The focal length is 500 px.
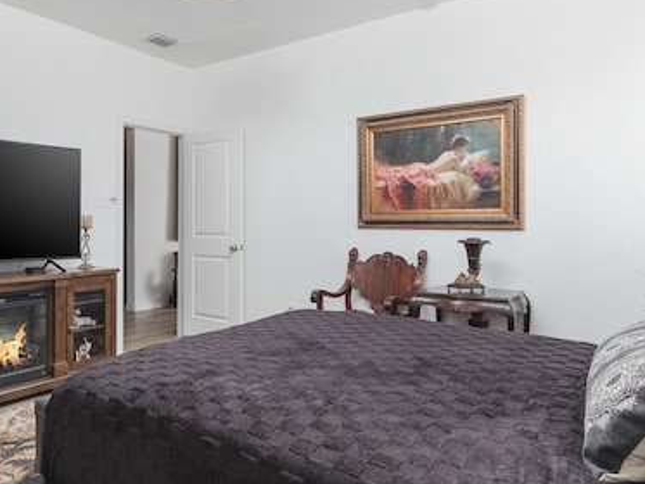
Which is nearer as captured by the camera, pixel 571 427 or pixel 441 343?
pixel 571 427

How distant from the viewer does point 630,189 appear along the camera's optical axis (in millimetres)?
3290

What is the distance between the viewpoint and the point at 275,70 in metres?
4.59

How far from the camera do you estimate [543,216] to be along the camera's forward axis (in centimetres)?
354

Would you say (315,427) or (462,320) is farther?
(462,320)

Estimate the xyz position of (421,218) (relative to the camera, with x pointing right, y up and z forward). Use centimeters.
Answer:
(73, 18, 394)

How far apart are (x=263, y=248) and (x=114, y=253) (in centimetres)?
135

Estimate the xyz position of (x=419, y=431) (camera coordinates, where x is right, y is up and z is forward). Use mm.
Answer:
(204, -413, 1157)

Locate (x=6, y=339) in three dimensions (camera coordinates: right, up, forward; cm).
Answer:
(-214, -66, 320)

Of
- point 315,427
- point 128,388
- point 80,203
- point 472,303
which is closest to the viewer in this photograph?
point 315,427

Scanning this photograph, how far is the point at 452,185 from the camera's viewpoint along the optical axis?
383cm

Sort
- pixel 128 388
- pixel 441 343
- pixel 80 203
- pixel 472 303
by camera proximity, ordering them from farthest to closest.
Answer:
1. pixel 80 203
2. pixel 472 303
3. pixel 441 343
4. pixel 128 388

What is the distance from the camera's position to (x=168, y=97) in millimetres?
4833

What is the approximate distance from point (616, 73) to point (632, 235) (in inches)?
39.4

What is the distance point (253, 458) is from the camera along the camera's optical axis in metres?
1.08

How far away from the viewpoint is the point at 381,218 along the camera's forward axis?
4.08 meters

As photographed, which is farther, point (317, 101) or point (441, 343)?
point (317, 101)

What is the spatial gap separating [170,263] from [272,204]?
3.03 meters

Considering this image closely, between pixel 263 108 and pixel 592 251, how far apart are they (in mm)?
2883

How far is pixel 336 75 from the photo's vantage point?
4.29 m

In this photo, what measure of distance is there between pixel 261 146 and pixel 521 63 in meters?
2.24

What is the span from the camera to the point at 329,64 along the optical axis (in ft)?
14.1

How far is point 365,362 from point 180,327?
3873 millimetres
